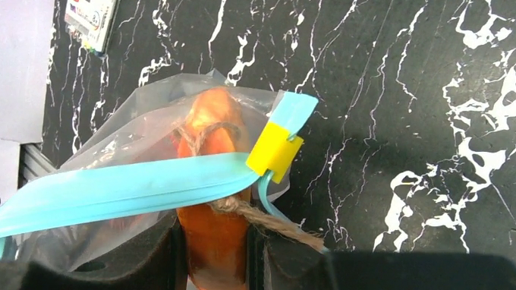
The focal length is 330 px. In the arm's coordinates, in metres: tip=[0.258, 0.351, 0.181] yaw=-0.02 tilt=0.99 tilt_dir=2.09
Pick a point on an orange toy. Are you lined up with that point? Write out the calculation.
Orange toy: at (215, 231)
Where the gripper would land if it went straight down: (343, 175)
Error right in the image ≈ 0.019 m (measured parallel to the ground, though from here the point appears left of the landing spot)
Error up in the image ≈ -0.004 m
Image right, in the arm's axes = (cos(yaw), sin(yaw)) = (cos(-0.02), sin(-0.02)) = (1.000, -0.020)
Image up, in the arm's axes = (-sin(yaw), cos(yaw)) = (0.020, 1.000)
Move = error right × image right + error up × image up = 0.019 × (1.000, -0.020) + (-0.004) × (0.020, 1.000) = (0.019, -0.004) m
Target = tip + move = (0.258, 0.351) + (0.019, -0.004) = (0.277, 0.347) m
Length of the move = √(0.019² + (-0.004)²) = 0.019 m
Lined up (within 0.02 m)? 0.019 < 0.02, so yes
